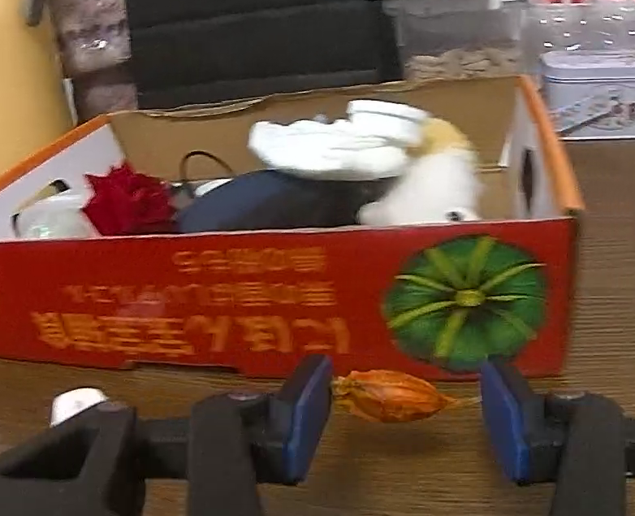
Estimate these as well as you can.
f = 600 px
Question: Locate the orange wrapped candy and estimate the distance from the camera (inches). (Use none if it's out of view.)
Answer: (x=390, y=395), 6.4 inches

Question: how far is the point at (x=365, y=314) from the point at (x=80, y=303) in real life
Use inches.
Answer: Just about 5.0 inches.

